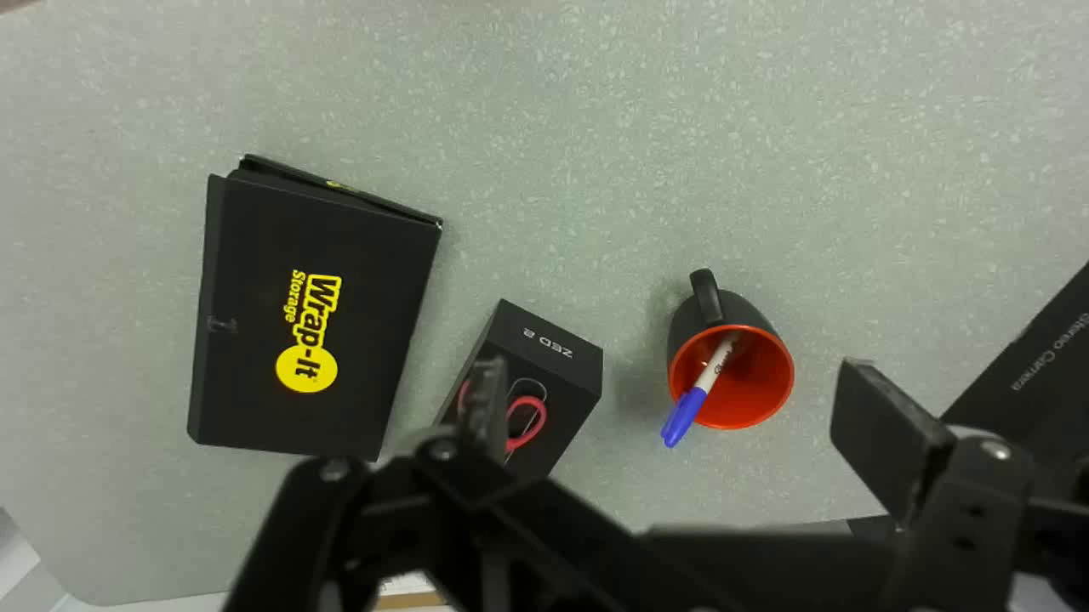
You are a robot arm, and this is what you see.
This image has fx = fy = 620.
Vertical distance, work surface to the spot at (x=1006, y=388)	2.3 cm
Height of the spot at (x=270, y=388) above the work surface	5.0 cm
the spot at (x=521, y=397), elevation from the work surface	8.1 cm
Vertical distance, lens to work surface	48.6 cm
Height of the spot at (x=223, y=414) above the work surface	5.8 cm
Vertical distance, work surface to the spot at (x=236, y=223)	5.6 cm
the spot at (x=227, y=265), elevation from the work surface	5.8 cm
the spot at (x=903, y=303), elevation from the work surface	0.0 cm
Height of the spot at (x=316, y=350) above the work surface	4.0 cm
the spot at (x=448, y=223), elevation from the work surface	0.0 cm
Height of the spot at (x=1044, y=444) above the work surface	5.9 cm
